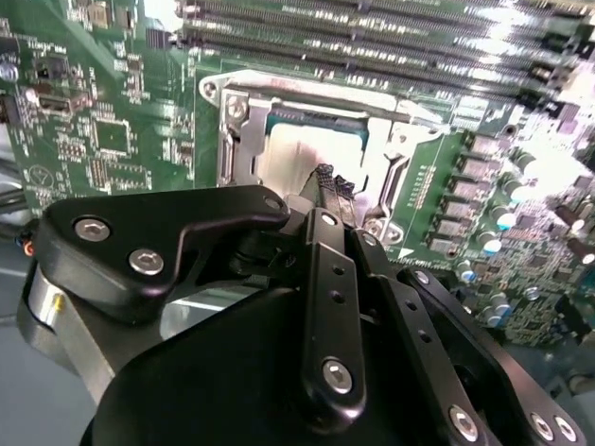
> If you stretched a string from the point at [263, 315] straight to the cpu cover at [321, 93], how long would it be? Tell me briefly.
Around 10.3 cm, point to point.
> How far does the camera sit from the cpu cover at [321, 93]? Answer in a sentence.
The depth is 15.1 cm.
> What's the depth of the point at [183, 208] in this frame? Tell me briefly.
About 9.1 cm.
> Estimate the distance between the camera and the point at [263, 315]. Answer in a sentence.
It's about 7.9 cm away.
